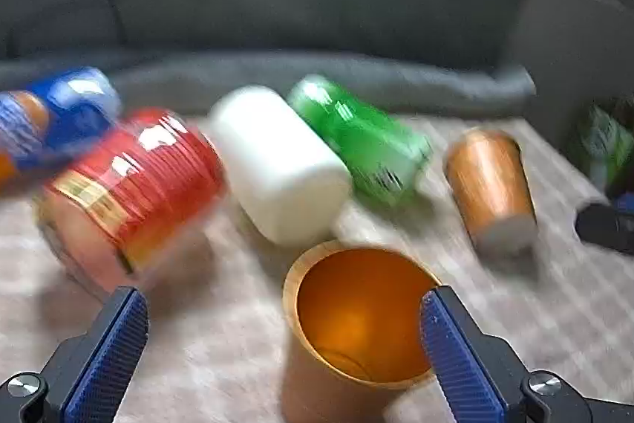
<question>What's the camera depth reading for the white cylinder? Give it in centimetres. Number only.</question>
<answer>27.5</answer>
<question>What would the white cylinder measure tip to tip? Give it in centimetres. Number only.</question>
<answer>12.0</answer>
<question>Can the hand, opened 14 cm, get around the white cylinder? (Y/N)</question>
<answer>Y</answer>
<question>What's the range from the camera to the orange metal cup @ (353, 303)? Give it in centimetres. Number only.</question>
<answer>20.9</answer>
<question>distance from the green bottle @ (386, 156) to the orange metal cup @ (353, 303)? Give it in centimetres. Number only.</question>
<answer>15.6</answer>
